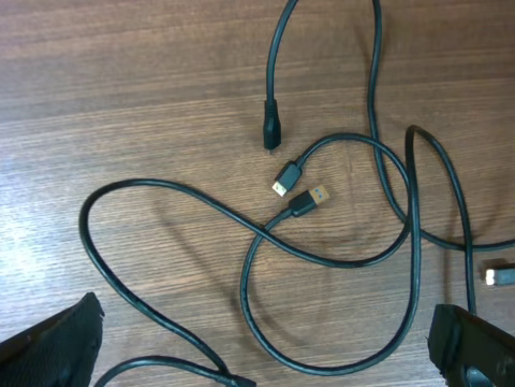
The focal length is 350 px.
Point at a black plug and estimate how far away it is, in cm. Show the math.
Location: (270, 125)
Edge pixels: (271, 100), (271, 149)
Size in the image = 149 − 100 = 49 px
Real size ≈ 3.9 cm
Distance from the camera = focal length × real size ÷ size in the image = 350 × 3.9 ÷ 49 = 27.9 cm
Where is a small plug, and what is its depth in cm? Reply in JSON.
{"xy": [500, 277], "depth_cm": 27.8}
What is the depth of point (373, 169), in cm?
29.2
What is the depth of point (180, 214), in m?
0.275
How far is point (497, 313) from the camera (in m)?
0.284
